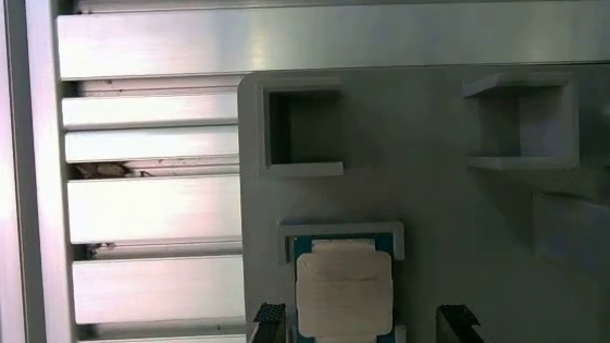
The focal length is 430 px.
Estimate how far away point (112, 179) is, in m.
0.209
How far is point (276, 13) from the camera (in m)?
0.207
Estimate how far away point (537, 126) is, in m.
0.189
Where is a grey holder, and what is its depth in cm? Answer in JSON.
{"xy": [528, 112], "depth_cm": 19.6}
